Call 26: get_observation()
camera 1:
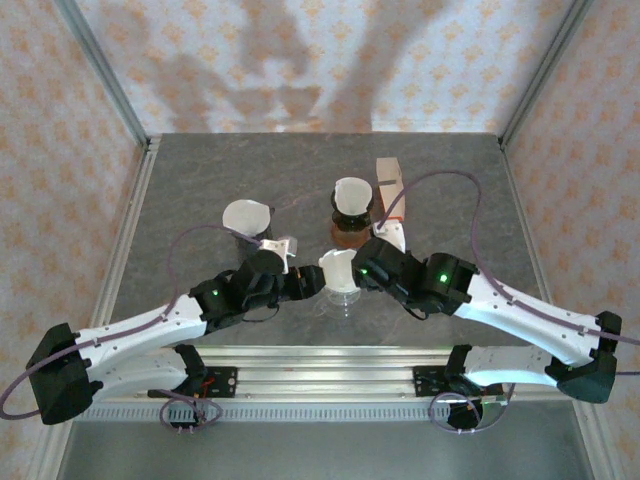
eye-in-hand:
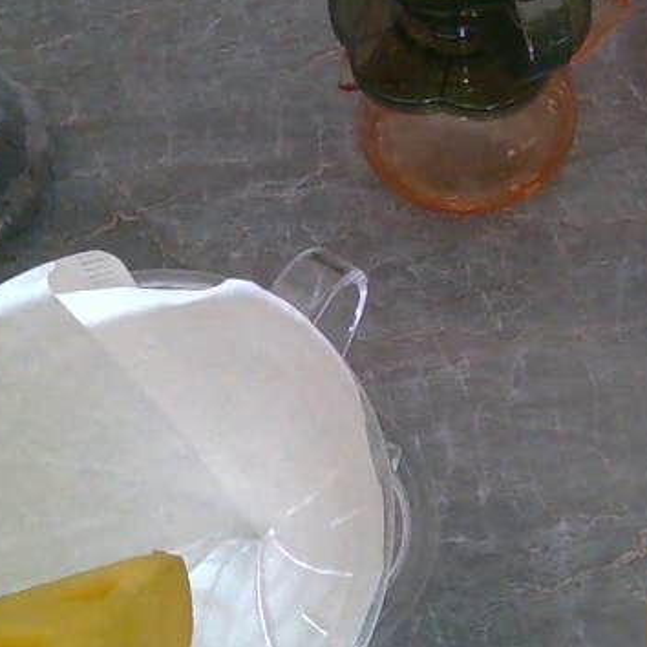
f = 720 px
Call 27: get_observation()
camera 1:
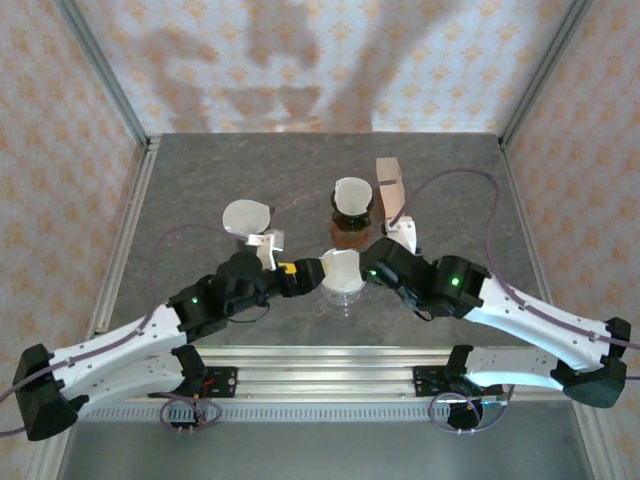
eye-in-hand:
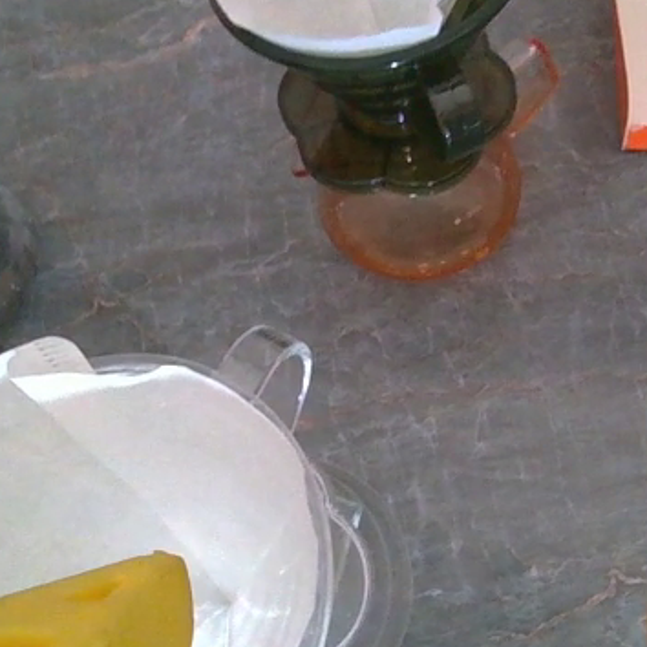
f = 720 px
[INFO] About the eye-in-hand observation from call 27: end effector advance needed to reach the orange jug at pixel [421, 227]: 27.5 centimetres
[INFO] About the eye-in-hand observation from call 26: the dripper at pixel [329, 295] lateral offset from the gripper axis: Left 4.2 centimetres
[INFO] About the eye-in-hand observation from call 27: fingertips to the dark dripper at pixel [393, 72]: Left 0.8 centimetres, up 4.6 centimetres, forward 15.7 centimetres
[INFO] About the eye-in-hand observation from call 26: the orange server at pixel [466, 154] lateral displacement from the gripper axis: Right 2.2 centimetres
